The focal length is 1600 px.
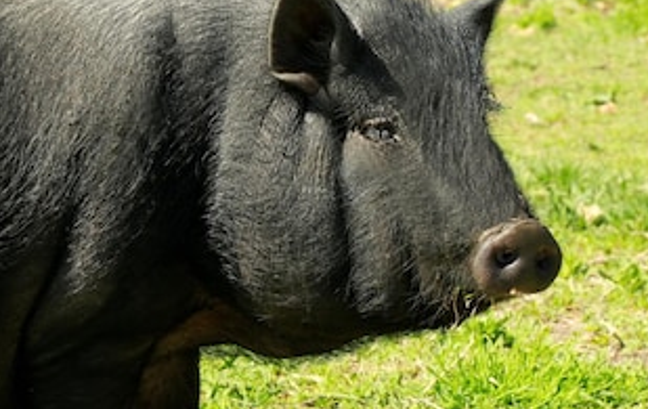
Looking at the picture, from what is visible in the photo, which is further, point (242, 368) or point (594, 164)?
point (594, 164)

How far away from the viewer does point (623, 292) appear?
6277mm

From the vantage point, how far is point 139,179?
3545mm

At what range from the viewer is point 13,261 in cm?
354

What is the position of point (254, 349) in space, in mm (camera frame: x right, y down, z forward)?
(-168, 352, 3897)

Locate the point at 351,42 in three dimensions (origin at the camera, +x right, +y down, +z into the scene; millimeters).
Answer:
(61, -363, 3614)

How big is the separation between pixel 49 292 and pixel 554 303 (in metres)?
3.05

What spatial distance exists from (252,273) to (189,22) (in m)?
0.60

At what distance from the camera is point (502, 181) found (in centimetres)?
359

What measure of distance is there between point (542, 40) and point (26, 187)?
30.8 feet

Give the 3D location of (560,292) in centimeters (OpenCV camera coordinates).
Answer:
(94, 35, 634)

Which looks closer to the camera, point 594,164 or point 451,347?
point 451,347

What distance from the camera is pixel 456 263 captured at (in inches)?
140

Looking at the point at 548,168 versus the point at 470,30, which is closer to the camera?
the point at 470,30

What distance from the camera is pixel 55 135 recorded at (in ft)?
11.7

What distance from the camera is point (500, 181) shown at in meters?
3.58

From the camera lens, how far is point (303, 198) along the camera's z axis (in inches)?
142

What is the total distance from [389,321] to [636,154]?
5584 millimetres

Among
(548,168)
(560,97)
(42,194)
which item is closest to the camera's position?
(42,194)

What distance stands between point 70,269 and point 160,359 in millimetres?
555

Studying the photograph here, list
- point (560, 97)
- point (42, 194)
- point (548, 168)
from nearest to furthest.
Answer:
point (42, 194)
point (548, 168)
point (560, 97)

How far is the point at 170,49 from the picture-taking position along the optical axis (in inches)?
144

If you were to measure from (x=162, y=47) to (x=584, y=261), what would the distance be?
343 centimetres
